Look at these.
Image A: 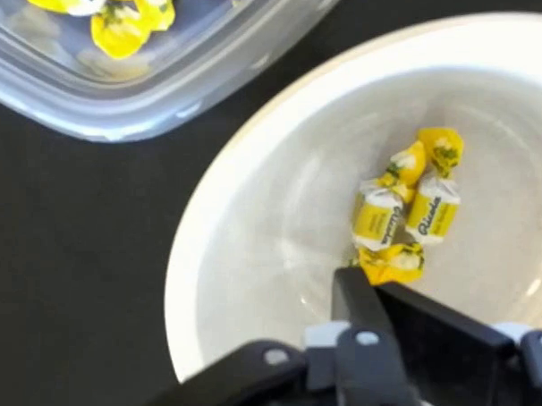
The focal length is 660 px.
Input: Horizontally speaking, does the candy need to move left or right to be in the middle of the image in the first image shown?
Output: left
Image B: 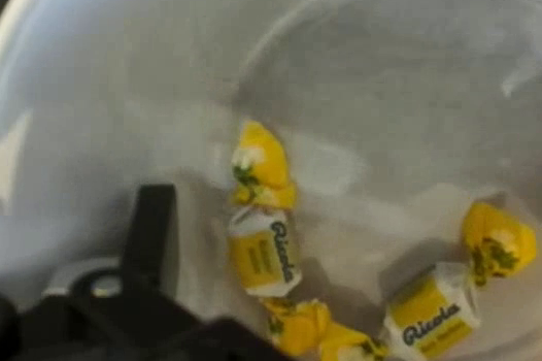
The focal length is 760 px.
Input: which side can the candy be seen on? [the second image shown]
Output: right
